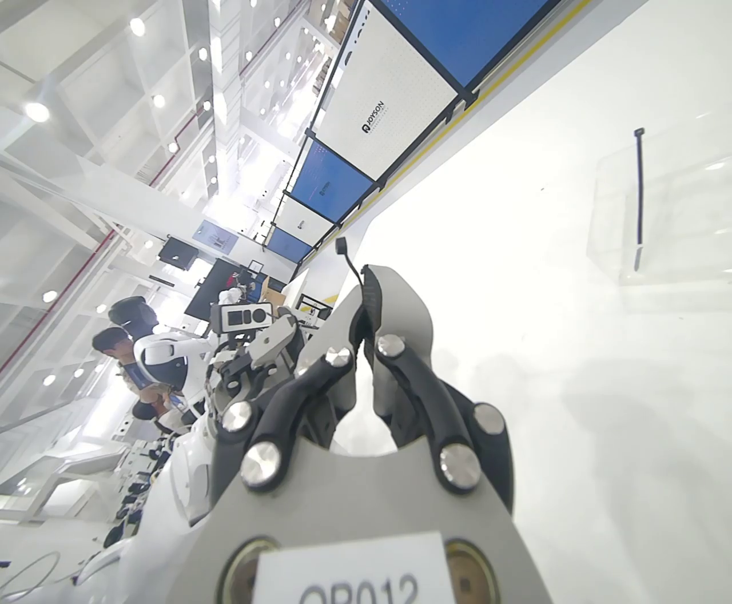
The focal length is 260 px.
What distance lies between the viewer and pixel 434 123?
7.484 feet

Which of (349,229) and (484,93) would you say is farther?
(349,229)

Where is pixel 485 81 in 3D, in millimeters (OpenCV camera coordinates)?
(829, -1611, 2021)

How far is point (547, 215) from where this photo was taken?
27.6 centimetres

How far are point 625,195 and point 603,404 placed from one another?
0.174 m

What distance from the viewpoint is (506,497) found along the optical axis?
5.7 centimetres

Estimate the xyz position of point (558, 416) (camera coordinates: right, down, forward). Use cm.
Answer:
(12.9, 9.6, 18.6)

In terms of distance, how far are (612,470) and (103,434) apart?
6447mm

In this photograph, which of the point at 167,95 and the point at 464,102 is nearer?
the point at 464,102

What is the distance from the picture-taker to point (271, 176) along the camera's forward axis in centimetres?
532.5

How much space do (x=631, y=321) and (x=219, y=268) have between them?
11.993ft

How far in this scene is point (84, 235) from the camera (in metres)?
3.783

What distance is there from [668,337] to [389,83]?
100.35 inches

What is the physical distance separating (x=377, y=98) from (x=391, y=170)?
0.719m

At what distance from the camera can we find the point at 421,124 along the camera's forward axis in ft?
7.563

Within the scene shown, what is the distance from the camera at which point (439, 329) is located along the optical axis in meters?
0.339

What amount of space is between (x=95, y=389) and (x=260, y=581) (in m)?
6.345

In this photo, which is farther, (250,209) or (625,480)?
(250,209)

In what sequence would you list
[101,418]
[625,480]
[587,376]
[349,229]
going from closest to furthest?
[625,480], [587,376], [349,229], [101,418]

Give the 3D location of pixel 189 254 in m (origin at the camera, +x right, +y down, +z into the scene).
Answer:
(-2.718, -0.426, 3.594)

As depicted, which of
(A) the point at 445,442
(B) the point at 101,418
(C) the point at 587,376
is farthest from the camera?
(B) the point at 101,418

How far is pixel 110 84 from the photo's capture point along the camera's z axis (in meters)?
3.148

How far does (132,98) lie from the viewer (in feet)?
11.326
